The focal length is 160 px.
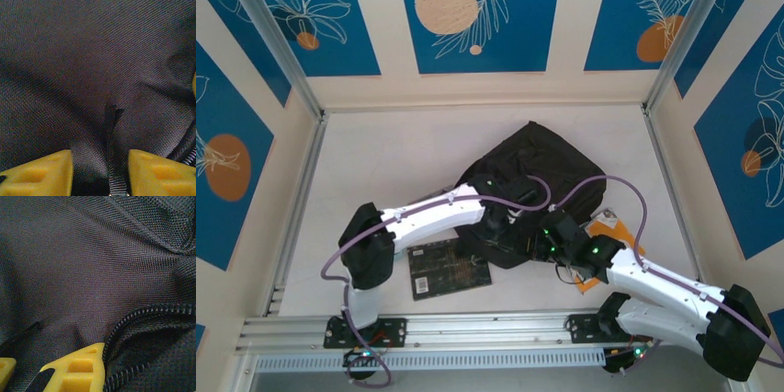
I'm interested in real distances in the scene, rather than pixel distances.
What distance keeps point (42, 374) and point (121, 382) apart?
0.03 meters

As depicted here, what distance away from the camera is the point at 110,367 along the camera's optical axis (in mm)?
65

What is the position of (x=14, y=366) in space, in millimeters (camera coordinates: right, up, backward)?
(-49, -43, -95)

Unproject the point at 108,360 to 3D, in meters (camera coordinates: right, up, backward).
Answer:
(0.005, -0.031, -0.076)

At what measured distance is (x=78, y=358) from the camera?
73 mm

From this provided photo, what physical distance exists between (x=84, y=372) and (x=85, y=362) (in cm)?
1.1

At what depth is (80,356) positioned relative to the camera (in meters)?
0.07

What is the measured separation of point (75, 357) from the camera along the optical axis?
74 millimetres

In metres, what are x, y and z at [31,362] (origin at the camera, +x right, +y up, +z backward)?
(-0.046, -0.047, -0.113)

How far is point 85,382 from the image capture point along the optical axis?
0.195 feet

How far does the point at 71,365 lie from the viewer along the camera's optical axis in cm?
7.0

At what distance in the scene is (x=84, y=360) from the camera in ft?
0.24

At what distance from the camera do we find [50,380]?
0.06 meters

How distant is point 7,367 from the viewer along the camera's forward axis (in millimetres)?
90
